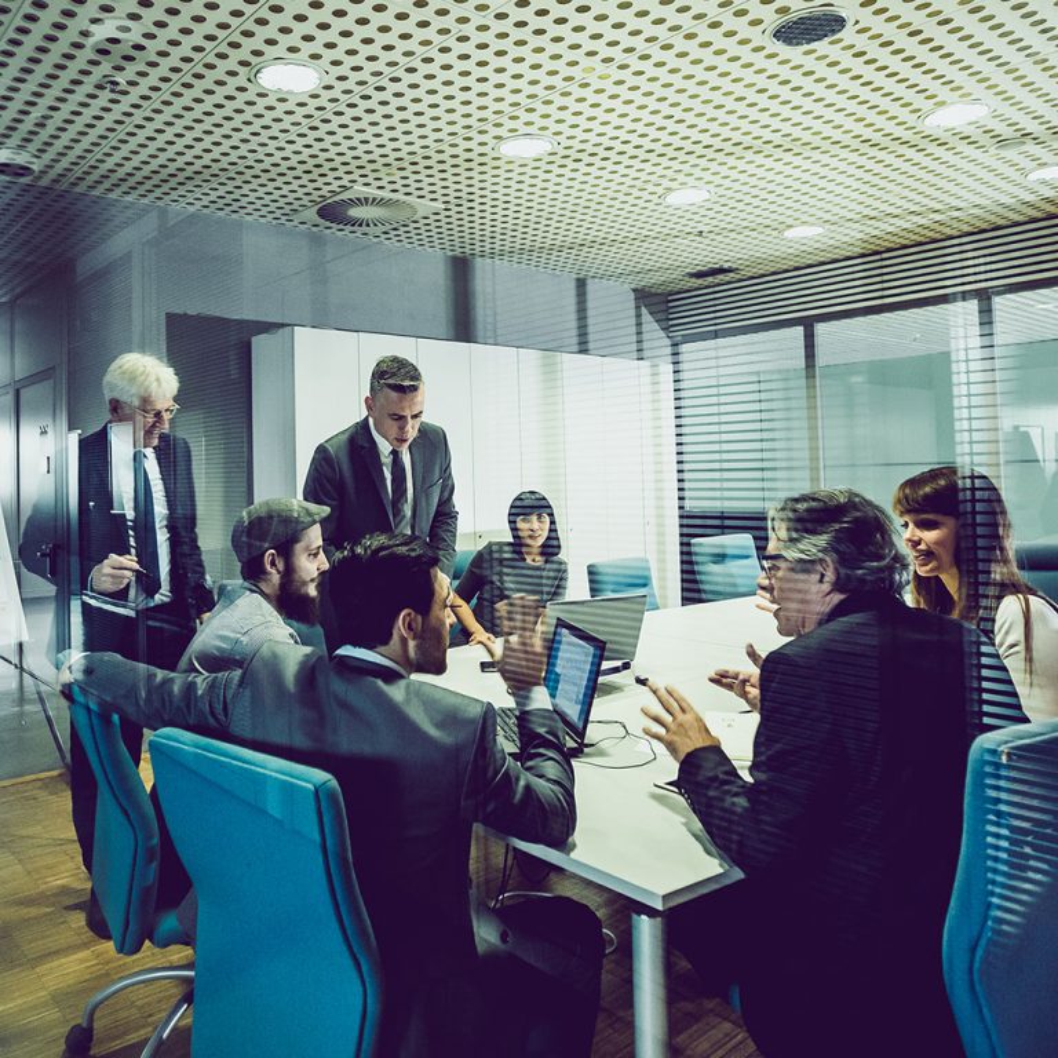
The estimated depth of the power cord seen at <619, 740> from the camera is 133.0 in.
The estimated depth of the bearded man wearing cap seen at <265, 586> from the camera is 132.8 in.
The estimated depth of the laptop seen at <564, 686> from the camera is 129.0 in.
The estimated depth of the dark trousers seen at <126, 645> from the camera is 142.9 in.
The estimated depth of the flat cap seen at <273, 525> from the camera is 132.9 in.
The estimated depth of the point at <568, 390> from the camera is 119.2 in.
